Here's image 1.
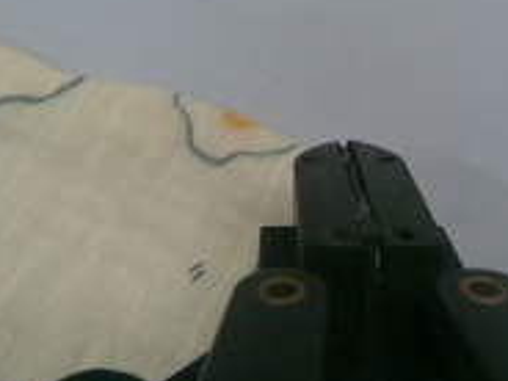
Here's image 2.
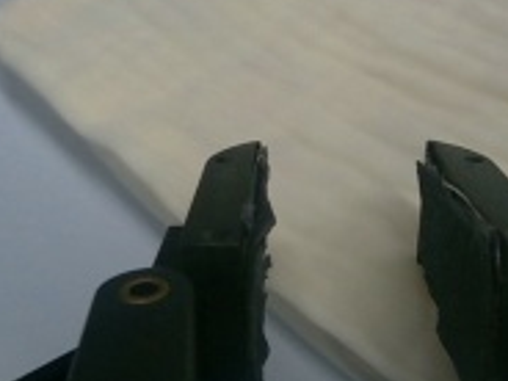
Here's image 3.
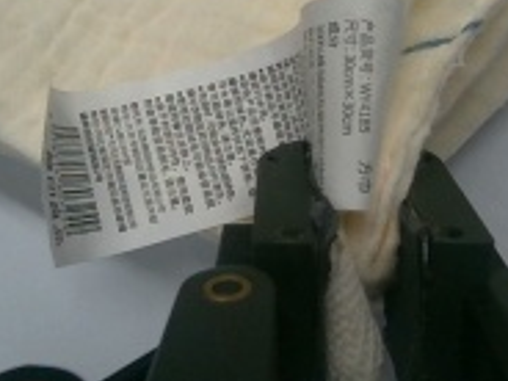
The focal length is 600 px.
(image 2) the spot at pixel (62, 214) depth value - 0.146 m
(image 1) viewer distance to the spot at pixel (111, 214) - 0.131 m
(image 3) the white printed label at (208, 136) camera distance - 0.120 m
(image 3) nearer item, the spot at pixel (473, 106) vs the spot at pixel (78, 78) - the spot at pixel (473, 106)
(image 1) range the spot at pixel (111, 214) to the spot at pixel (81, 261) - 0.011 m
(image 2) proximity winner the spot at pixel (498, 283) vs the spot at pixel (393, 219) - the spot at pixel (498, 283)
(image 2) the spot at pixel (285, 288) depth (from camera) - 0.127 m
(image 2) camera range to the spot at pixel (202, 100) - 0.153 m
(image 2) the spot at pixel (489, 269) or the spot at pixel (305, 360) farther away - the spot at pixel (305, 360)
